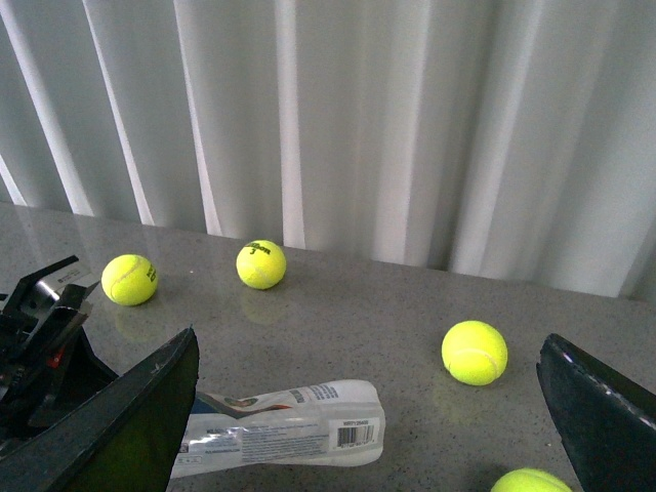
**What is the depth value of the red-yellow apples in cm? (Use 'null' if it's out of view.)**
null

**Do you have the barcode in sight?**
yes

